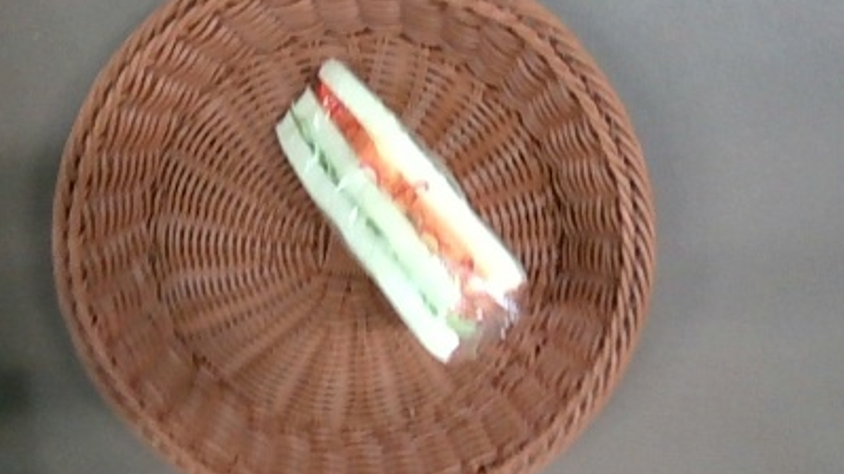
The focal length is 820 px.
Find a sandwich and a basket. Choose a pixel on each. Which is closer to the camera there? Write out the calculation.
Sandwich: pixel (400, 210), depth ≈ 34.9 cm
Basket: pixel (189, 331), depth ≈ 45.8 cm
Comparison: 34.9 < 45.8
Closer: sandwich
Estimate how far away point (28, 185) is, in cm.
44.5
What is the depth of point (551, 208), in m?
0.430
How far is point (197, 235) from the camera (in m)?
0.438
